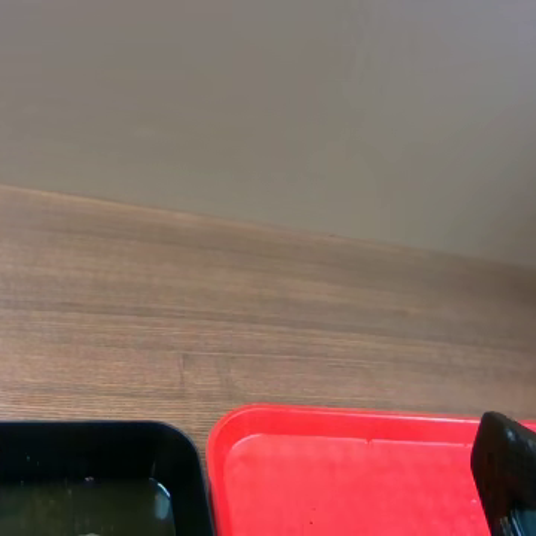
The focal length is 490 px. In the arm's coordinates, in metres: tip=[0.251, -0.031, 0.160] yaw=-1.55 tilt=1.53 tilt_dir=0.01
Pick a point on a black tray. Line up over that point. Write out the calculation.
Black tray: at (101, 478)
Going straight down, the gripper lands: below the picture
Error right in the picture ≈ -0.032 m
Error up in the picture ≈ 0.113 m
Picture right, in the arm's axes = (cos(yaw), sin(yaw)) = (cos(-1.55), sin(-1.55)) = (0.021, -1.000)
Picture up, in the arm's axes = (-sin(yaw), cos(yaw)) = (1.000, 0.021)
Move = error right × picture right + error up × picture up = -0.032 × (0.021, -1.000) + 0.113 × (1.000, 0.021) = (0.112, 0.034) m
Target = tip + move = (0.251, -0.031) + (0.112, 0.034) = (0.363, 0.003) m
Length of the move = √(0.112² + 0.034²) = 0.117 m
Lined up before moving (within 0.02 m)? 0.117 ≥ 0.02, so no
